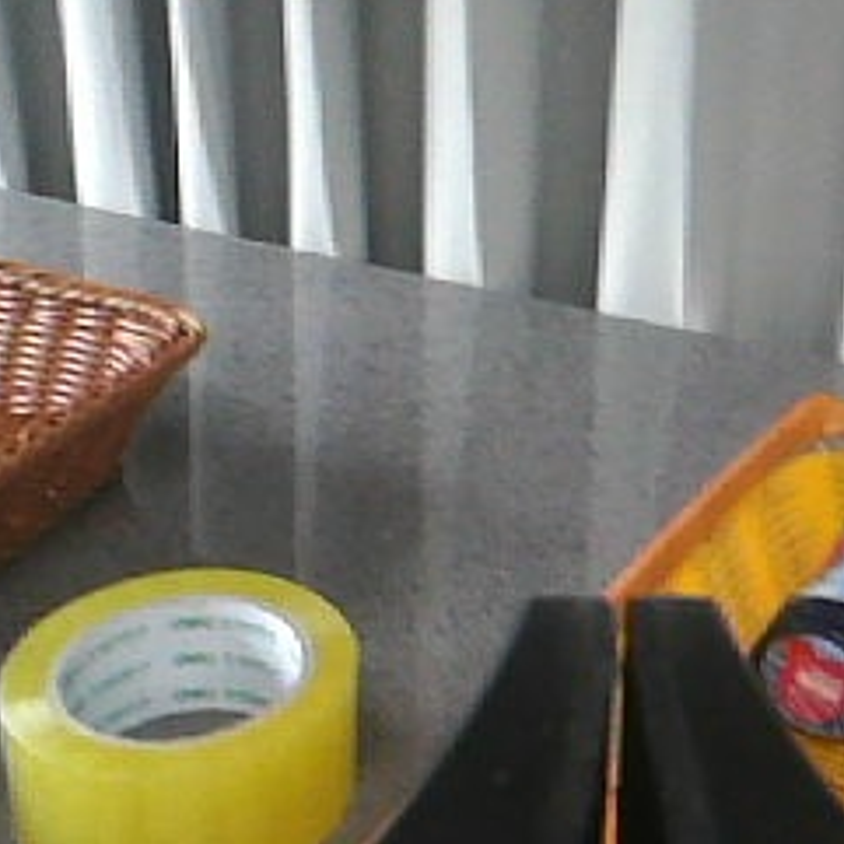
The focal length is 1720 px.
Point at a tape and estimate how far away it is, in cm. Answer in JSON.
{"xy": [180, 709], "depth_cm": 59.6}
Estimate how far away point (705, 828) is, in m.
0.081
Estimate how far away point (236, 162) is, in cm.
102.1
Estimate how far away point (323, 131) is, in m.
0.969
